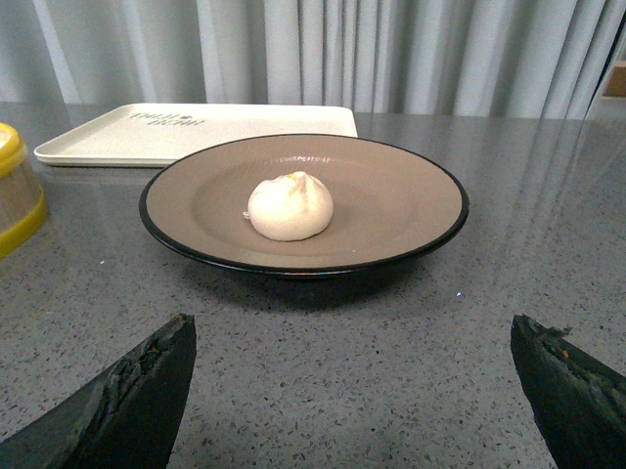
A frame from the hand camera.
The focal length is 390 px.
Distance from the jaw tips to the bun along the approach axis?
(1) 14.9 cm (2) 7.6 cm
(1)
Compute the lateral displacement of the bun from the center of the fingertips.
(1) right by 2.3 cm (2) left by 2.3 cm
(2)
